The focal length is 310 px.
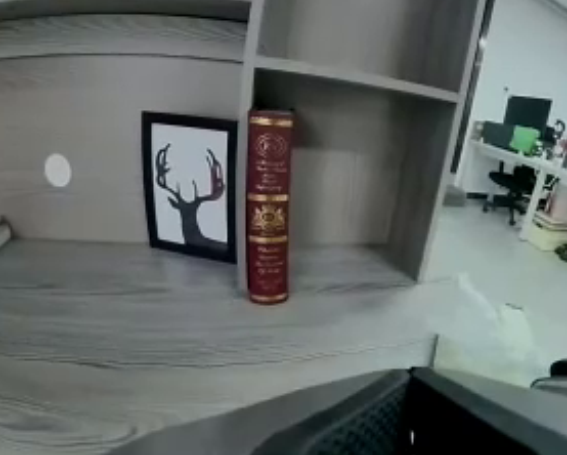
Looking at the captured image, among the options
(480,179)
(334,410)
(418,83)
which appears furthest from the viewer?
(480,179)

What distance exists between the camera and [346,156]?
474 millimetres

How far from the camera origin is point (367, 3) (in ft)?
1.233

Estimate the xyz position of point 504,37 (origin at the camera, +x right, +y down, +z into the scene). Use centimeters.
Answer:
(222.5, -212.0, 239.6)

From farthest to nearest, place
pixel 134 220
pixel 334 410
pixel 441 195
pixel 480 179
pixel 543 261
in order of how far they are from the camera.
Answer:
1. pixel 480 179
2. pixel 543 261
3. pixel 134 220
4. pixel 441 195
5. pixel 334 410

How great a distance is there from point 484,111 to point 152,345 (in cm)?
361.0

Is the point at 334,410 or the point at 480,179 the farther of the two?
the point at 480,179

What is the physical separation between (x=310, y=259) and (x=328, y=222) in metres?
0.073

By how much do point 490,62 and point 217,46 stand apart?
11.289 ft

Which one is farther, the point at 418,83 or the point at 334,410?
the point at 418,83

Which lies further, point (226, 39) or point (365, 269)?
point (365, 269)

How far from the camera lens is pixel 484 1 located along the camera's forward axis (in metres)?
0.262

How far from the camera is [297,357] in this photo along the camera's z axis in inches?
12.21

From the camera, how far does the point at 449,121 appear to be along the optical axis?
1.104ft

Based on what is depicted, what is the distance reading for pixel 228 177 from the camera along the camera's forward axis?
42.2cm

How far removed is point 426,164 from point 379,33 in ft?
0.694

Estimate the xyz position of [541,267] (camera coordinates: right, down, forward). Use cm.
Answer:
(186.1, 33.6, 173.8)

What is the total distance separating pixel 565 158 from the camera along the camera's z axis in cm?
168.4

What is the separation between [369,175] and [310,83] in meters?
0.173

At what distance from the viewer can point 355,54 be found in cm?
40.8

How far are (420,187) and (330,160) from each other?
0.483ft

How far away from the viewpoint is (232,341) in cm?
33.2

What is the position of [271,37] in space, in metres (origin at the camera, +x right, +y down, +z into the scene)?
(-0.031, -0.257, 0.399)
